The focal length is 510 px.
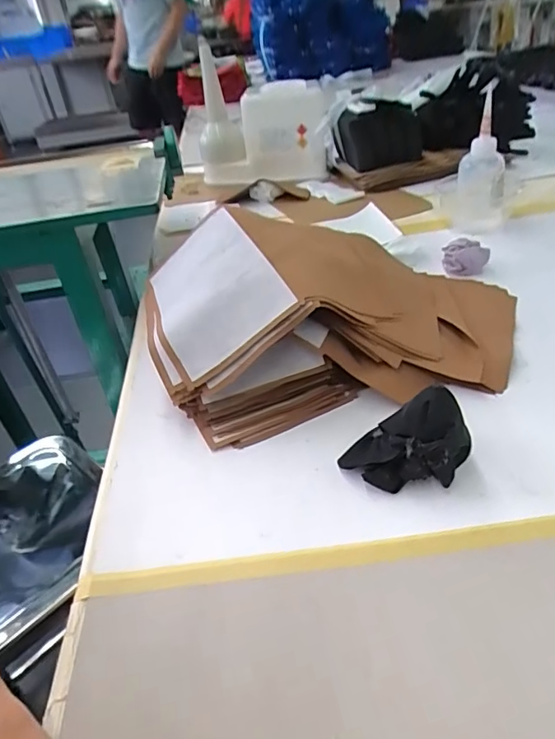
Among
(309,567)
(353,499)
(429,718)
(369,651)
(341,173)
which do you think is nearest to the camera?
(429,718)

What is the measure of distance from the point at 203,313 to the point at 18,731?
311 mm

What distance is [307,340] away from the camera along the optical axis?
1.440 feet

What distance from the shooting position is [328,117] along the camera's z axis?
2.951 ft

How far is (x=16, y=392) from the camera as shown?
3.881 feet

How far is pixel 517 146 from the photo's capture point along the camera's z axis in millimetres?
945

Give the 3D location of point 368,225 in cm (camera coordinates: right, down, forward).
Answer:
(14.2, -22.6, 79.7)

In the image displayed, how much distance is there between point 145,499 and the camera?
0.392 meters

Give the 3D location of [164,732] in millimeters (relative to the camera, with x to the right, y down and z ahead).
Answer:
(-58, 186, 262)

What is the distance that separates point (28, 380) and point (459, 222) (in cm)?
97.4

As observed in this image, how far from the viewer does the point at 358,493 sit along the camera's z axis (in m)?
0.373

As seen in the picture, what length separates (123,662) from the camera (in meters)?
0.289

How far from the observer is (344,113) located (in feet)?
2.997

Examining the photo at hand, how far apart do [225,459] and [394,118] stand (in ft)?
2.430

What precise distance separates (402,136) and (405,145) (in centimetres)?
2.6

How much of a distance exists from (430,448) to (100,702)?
24.7cm

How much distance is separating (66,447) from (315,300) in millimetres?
547

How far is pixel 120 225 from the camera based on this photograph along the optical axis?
0.911 m

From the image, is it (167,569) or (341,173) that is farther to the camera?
(341,173)

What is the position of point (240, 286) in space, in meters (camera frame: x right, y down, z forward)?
(-0.032, -0.072, 0.443)

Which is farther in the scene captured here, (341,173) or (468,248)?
(341,173)

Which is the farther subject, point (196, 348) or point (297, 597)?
point (196, 348)

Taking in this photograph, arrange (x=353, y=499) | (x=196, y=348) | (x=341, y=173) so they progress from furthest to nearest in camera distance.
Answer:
(x=341, y=173), (x=196, y=348), (x=353, y=499)
